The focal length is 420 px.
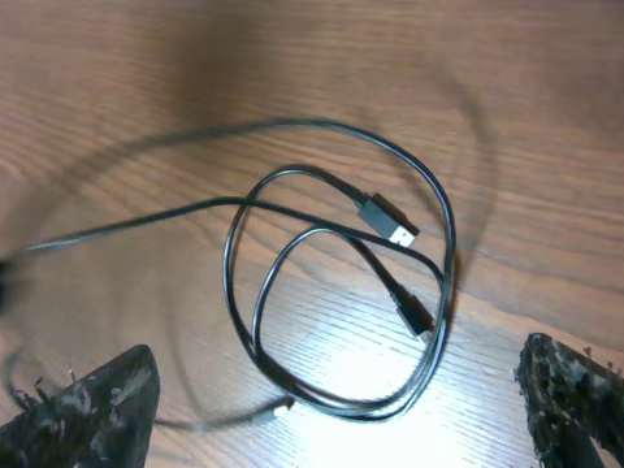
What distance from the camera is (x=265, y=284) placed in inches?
12.53

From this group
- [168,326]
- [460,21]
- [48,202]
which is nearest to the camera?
[460,21]

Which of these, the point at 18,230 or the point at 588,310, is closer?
the point at 588,310

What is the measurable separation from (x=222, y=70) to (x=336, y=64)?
0.319 feet

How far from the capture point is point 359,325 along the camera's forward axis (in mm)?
287

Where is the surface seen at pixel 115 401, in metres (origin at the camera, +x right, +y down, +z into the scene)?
(-0.037, 0.031, 0.080)

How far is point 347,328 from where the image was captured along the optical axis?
291mm

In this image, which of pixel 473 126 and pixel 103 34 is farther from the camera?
pixel 103 34

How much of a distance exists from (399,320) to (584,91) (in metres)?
0.171

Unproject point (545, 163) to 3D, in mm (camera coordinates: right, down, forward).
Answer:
(133, -40, 233)

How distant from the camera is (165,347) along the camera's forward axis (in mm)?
369

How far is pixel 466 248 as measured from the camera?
254 millimetres

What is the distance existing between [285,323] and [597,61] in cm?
25.3

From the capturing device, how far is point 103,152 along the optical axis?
1.302ft

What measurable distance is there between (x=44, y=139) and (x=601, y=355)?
0.505 metres

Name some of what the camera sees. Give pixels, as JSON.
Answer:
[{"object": "coiled cable", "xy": [256, 312]}]

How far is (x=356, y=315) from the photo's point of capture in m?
0.288

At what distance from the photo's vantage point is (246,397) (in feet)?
1.089
